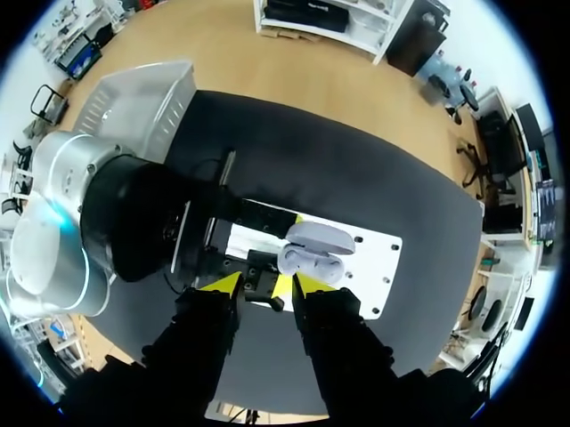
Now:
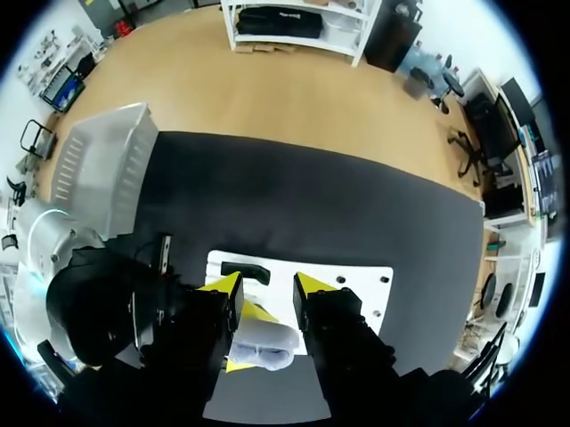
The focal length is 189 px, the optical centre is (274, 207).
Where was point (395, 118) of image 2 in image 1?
[409, 120]
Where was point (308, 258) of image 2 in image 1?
[331, 216]
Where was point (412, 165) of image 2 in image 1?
hidden
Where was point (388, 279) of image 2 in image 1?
[398, 248]
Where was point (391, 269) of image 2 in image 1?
[401, 239]
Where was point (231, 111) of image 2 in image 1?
[251, 90]
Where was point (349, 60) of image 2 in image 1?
[371, 57]
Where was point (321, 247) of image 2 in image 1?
[343, 208]
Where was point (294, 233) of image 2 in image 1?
[320, 191]
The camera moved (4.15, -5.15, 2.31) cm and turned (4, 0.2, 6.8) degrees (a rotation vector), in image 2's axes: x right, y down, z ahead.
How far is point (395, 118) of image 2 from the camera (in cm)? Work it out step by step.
In image 1: (409, 120)
Lens distortion: too large to triangulate
Depth ≈ 116.0 cm
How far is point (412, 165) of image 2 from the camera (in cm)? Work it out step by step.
In image 1: hidden, so can't triangulate
Depth ≈ 109.1 cm
